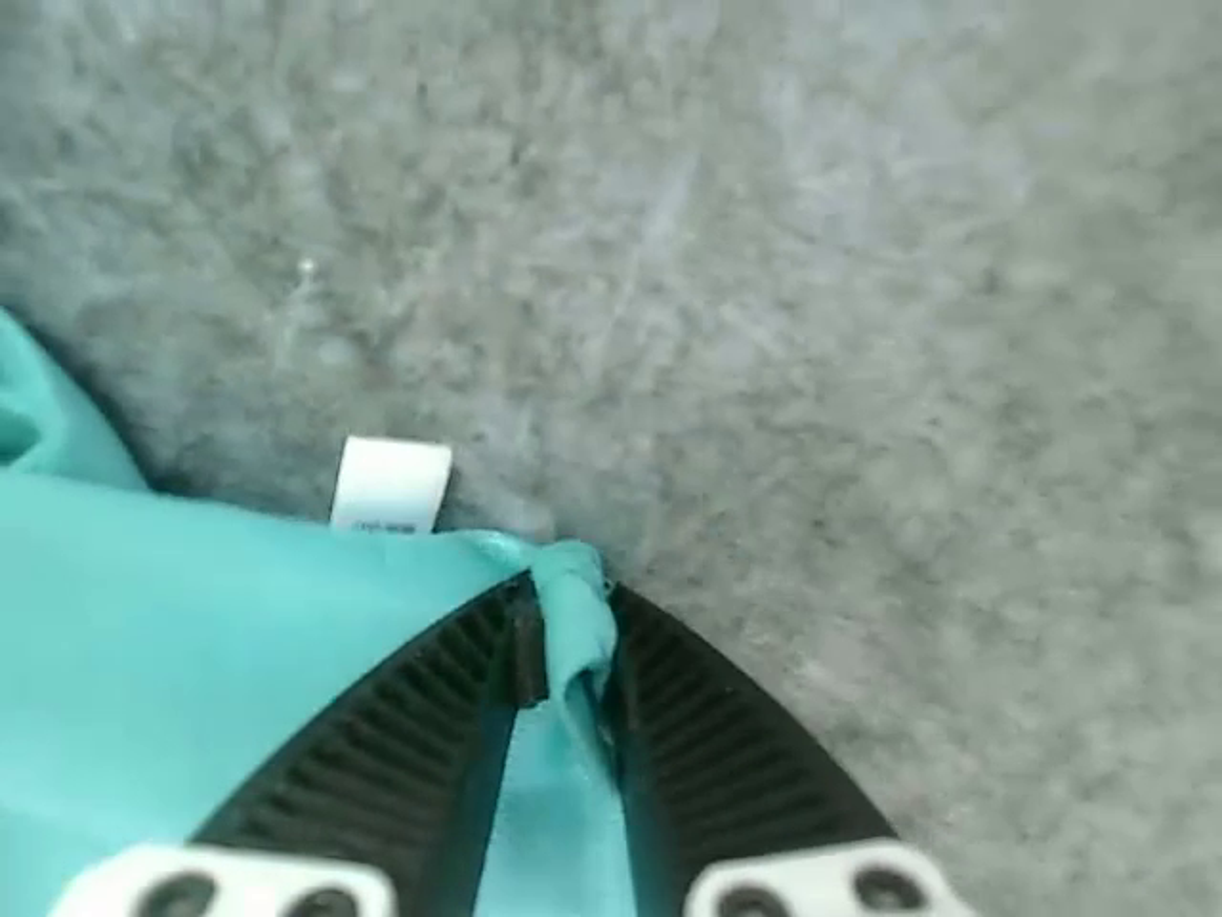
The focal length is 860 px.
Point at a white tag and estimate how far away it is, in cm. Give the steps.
Position in the image: (390, 482)
Opposite edges: (336, 480), (446, 491)
Span in pixels = sqrt((446 - 336)^2 + (491 - 480)^2) = 111 px
Actual span: about 1.5 cm
Distance = focal length * actual span / span in pixels = 860 * 1.5 / 111 = 11.6 cm
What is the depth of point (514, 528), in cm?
12.1
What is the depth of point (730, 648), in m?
0.133
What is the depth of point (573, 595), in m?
0.119
